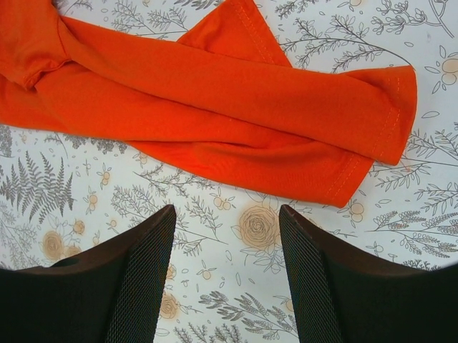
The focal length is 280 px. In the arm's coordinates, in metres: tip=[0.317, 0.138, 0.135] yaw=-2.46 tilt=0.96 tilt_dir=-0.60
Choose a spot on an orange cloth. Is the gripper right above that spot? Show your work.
Orange cloth: pixel (213, 103)
Spot straight below the gripper: (276, 200)
Error right in the image ≈ -0.054 m
Error up in the image ≈ 0.089 m
Image right, in the arm's axes = (cos(yaw), sin(yaw)) = (cos(-2.46), sin(-2.46)) = (-0.777, -0.630)
Image up, in the arm's axes = (-sin(yaw), cos(yaw)) = (0.630, -0.777)
Move = error right · image right + error up · image up = -0.054 · (-0.777, -0.630) + 0.089 · (0.630, -0.777) = (0.098, -0.035) m
Target = tip + move = (0.317, 0.138) + (0.098, -0.035) = (0.415, 0.103) m
Distance to move = √(0.098² + (-0.035)²) = 0.104 m
Lined up (within 0.02 m)? 0.104 ≥ 0.02, so no
